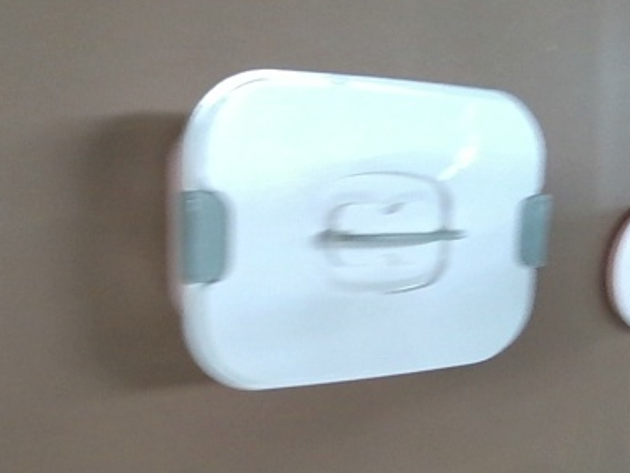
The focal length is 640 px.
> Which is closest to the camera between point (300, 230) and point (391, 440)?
point (300, 230)
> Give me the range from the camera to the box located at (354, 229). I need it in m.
0.505 m
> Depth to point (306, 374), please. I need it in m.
0.496 m
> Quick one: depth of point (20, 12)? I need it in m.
0.523 m
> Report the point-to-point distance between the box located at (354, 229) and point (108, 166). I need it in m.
0.228 m
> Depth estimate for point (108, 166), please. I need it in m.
0.564 m
